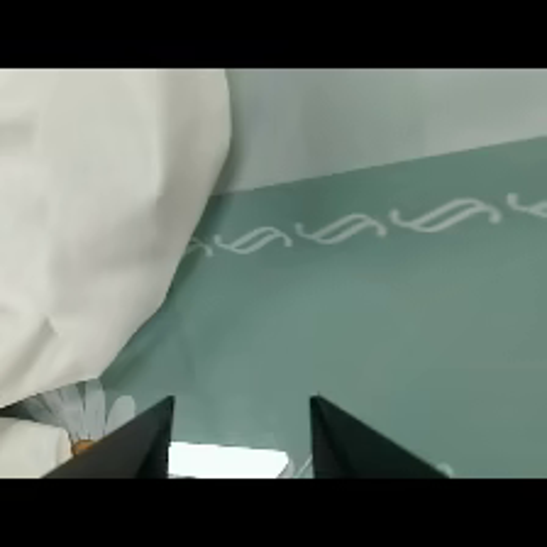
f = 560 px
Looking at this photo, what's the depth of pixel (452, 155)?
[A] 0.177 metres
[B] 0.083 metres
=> A
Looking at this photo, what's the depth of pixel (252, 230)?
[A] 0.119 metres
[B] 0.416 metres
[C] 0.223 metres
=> C
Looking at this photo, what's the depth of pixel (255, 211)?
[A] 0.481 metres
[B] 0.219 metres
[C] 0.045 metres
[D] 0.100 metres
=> B
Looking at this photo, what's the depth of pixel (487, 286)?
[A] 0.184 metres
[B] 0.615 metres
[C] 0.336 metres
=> A
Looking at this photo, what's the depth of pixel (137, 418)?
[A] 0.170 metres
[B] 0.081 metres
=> A
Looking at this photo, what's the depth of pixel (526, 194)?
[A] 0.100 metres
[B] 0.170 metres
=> B
